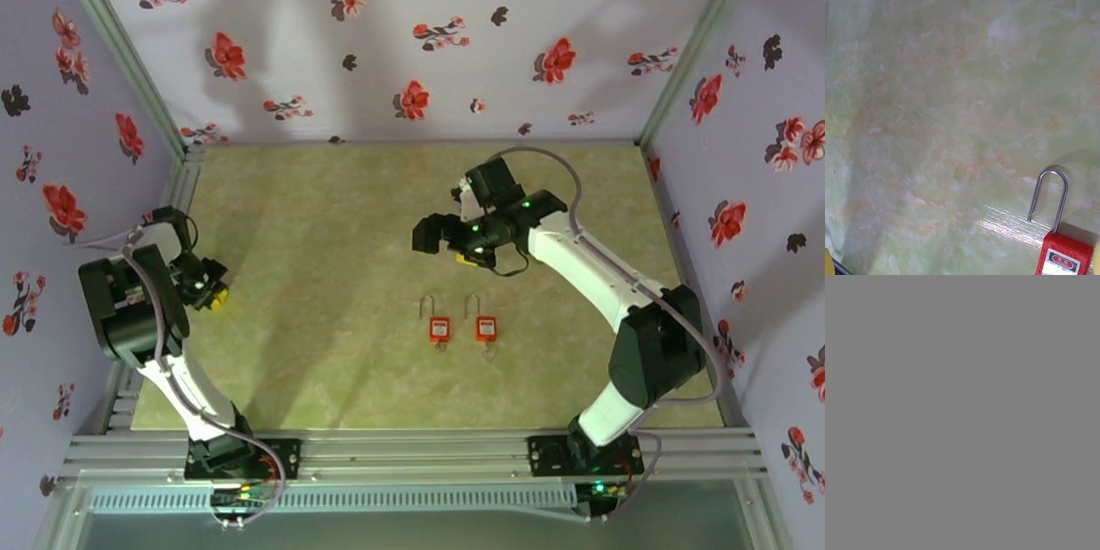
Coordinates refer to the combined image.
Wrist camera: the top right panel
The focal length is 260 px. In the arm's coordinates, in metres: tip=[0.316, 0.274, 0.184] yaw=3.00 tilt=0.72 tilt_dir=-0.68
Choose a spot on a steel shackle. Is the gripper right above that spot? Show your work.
Steel shackle: at (1064, 195)
Where the gripper would land: (1077, 179)
Gap right in the picture ≈ -0.010 m
Gap up in the picture ≈ -0.015 m
Picture right, in the arm's axes = (cos(yaw), sin(yaw)) = (cos(3.00), sin(3.00)) = (-0.990, 0.141)
Picture up, in the arm's axes = (-sin(yaw), cos(yaw)) = (-0.141, -0.990)
Move = gap right × picture right + gap up × picture up = -0.010 × (-0.990, 0.141) + (-0.015) × (-0.141, -0.990) = (0.012, 0.013) m
Goal = tip + move = (0.316, 0.274) + (0.012, 0.013) = (0.328, 0.287) m
Length of the move = √(0.012² + 0.013²) = 0.018 m
Lined up (within 0.02 m)? 0.018 < 0.02, so yes
